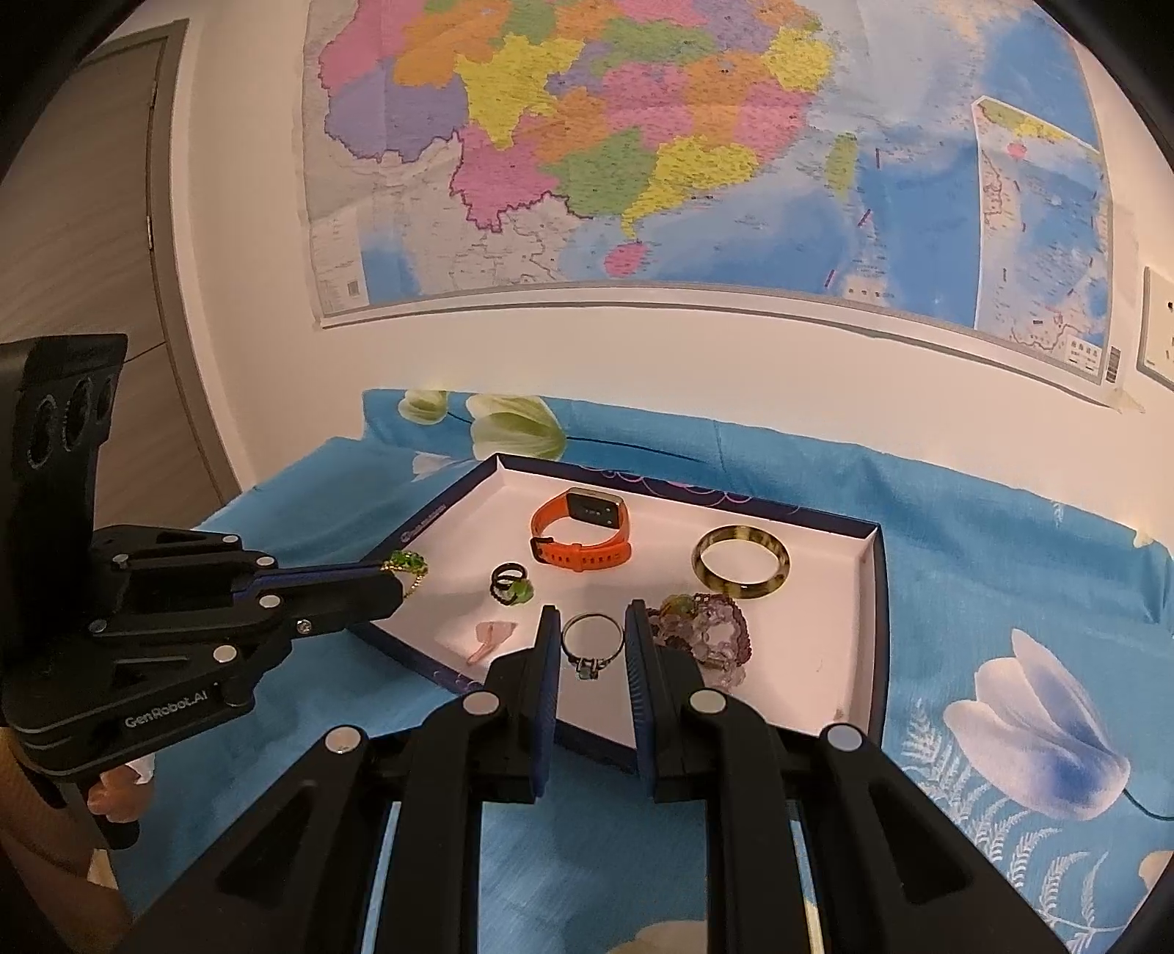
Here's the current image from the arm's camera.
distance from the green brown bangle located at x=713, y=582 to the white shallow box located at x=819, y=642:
7 cm.
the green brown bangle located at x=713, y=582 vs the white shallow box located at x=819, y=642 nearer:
The white shallow box.
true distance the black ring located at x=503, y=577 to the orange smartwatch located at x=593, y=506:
8 cm.
